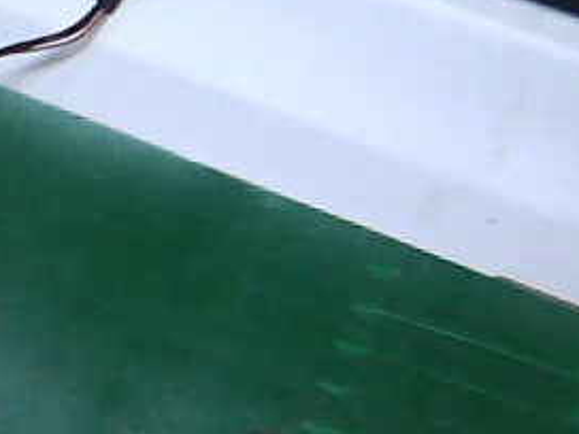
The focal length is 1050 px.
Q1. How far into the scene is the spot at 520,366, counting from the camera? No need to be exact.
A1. Approx. 35 centimetres.

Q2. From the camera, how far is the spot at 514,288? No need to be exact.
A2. Approx. 36 centimetres.

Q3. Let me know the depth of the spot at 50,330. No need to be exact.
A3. Approx. 34 centimetres.

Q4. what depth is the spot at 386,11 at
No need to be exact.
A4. Approx. 50 centimetres.

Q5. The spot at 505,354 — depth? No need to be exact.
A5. Approx. 35 centimetres.

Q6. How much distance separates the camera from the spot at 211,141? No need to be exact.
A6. Approx. 46 centimetres.

